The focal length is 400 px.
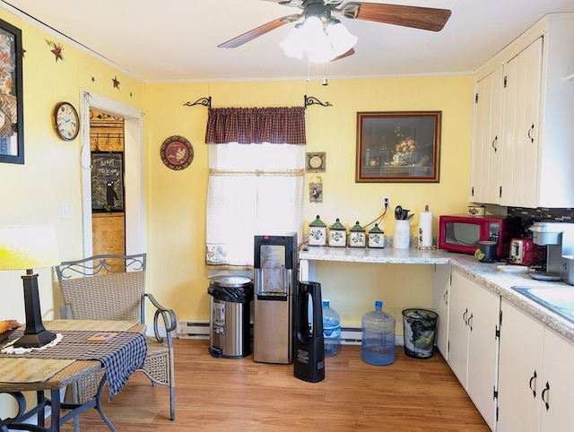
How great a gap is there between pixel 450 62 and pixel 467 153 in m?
0.79

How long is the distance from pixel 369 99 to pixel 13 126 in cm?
264

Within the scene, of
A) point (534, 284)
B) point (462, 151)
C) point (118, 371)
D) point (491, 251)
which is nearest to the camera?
point (118, 371)

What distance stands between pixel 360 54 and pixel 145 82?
6.56 ft

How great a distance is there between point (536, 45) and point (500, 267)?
1.35m

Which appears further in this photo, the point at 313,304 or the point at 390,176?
the point at 390,176

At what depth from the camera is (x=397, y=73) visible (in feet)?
11.2

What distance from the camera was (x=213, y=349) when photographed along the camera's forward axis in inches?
132

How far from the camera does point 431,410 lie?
254 cm

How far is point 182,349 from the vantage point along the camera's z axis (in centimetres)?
350

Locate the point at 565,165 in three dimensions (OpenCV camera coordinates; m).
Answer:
(1.59, -0.29, 2.29)

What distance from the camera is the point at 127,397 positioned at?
2.72 m

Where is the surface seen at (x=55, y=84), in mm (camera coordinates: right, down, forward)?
(-1480, -839, 2557)

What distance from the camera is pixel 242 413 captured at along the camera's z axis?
8.24 ft

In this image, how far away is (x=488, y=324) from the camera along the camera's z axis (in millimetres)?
2271

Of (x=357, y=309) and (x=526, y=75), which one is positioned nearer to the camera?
(x=526, y=75)

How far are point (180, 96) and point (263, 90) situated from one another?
771 millimetres

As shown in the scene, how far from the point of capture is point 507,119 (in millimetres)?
2750

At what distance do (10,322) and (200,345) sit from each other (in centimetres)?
192

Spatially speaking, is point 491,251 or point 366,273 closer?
point 491,251

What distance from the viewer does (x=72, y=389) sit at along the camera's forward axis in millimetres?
2420

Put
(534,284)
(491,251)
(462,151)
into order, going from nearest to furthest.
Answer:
(534,284) → (491,251) → (462,151)

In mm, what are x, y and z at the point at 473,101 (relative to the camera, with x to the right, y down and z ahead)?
(1581, -972, 3402)
